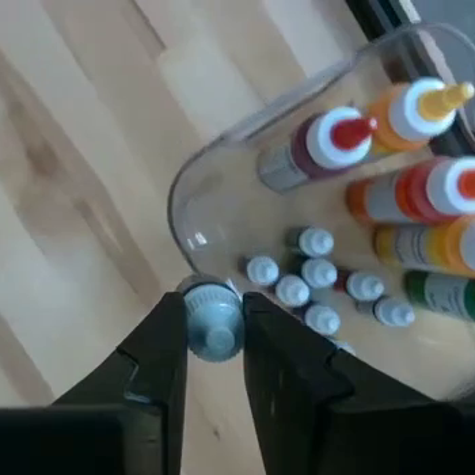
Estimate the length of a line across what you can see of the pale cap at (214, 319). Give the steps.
Real span ≈ 1.9 cm
Endpoints: (211, 284), (219, 361)
Span in pixels = sqrt((219 - 211)^2 + (361 - 284)^2) = 77 px
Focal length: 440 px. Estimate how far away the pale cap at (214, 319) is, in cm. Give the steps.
Distance = focal length * real span / span in pixels = 440 * 1.9 / 77 = 10.9 cm
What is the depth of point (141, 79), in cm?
30.0
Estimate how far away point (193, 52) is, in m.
0.303
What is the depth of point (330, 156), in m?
0.214
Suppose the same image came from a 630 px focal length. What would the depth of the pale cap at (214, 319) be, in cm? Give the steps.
Distance = focal length * real span / span in pixels = 630 * 1.9 / 77 = 15.5 cm
